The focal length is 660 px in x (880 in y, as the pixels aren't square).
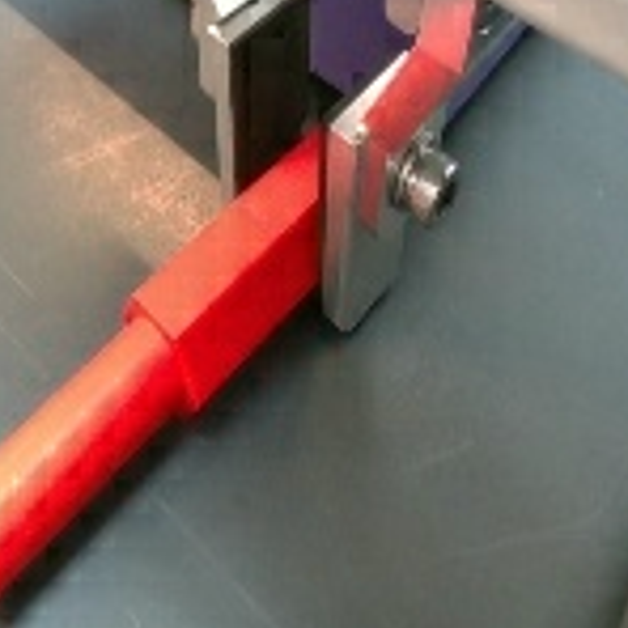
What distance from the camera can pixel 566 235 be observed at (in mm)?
165

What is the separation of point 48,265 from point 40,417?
38 mm

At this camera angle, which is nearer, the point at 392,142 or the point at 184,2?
the point at 392,142

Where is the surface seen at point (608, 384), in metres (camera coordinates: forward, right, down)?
(0.144, 0.063, 0.011)

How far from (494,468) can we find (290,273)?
5.1cm

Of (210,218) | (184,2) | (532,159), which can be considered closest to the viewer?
(210,218)

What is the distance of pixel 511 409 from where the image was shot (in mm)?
138

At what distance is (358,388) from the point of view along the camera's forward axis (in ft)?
0.45

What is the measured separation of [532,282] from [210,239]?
7.5 cm

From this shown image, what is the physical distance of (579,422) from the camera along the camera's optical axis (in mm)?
138

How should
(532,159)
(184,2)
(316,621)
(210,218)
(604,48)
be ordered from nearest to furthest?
(604,48) → (316,621) → (210,218) → (532,159) → (184,2)

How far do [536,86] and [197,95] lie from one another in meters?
0.09

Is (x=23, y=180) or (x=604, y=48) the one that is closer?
(x=604, y=48)

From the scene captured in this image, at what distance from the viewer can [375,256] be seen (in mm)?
139

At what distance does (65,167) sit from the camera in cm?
16.2

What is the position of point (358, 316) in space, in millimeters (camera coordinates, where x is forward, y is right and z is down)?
(142, 9, 1)

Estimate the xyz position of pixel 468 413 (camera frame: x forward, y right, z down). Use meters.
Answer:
(0.137, 0.032, 0.015)

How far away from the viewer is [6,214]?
0.15m

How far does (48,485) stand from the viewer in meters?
0.11

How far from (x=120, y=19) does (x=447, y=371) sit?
12.3cm

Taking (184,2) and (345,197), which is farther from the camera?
(184,2)

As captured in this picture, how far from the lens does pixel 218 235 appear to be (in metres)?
0.14
